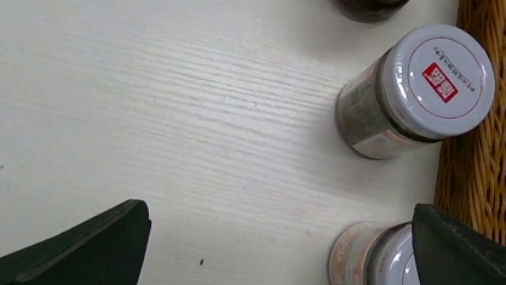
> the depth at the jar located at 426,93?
approx. 245 millimetres
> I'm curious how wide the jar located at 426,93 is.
approx. 56 millimetres
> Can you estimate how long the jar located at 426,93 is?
approx. 100 millimetres
